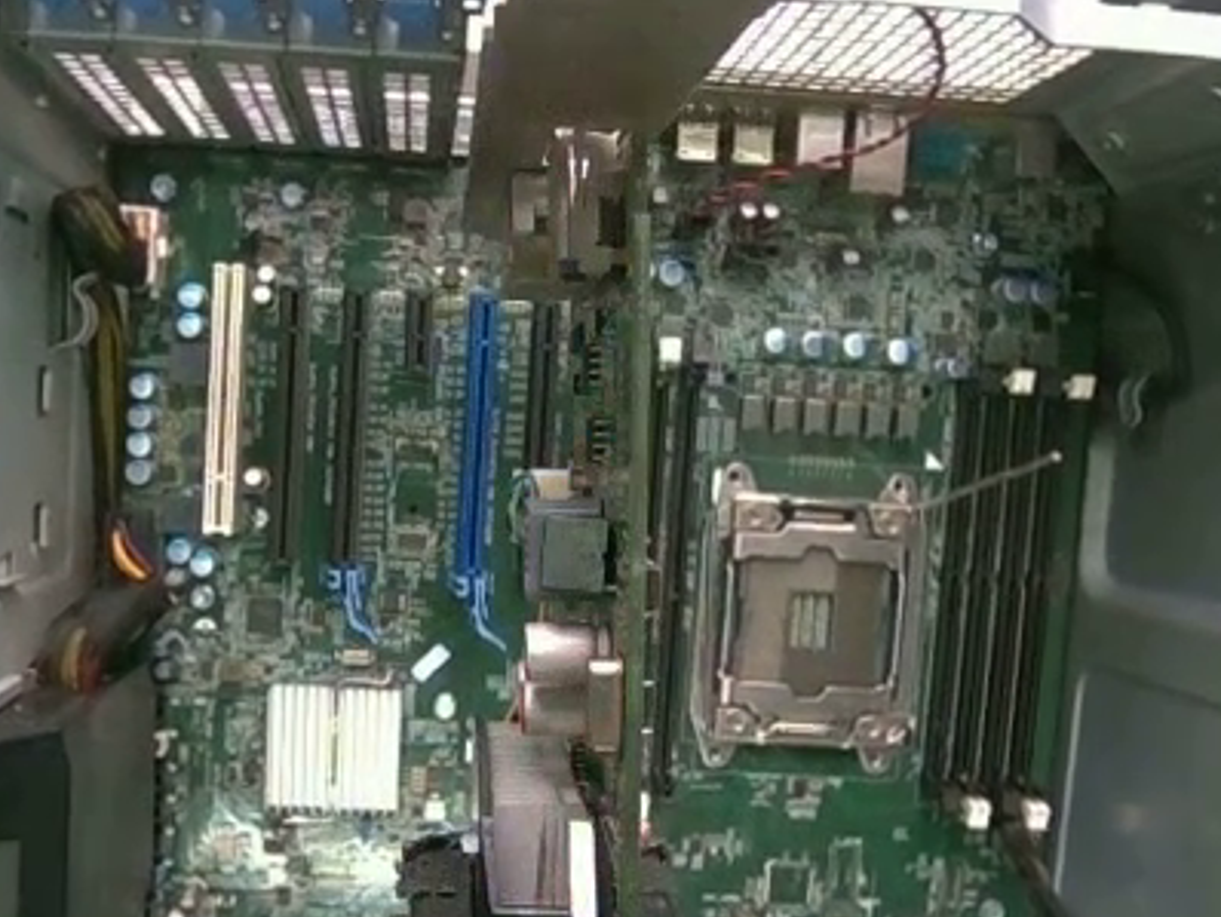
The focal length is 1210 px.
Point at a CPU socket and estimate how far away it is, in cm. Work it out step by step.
Position in the image: (814, 584)
Endpoints: (803, 742), (816, 500)
Size in pixels = sqrt((816 - 803)^2 + (742 - 500)^2) = 242 px
Physical size: about 8.2 cm
Depth = focal length * physical size / size in pixels = 1210 * 8.2 / 242 = 41.0 cm
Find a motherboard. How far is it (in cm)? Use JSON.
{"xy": [363, 427], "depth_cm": 39.5}
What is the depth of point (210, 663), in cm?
40.1
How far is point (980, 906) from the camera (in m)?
0.42
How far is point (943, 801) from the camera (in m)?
0.40
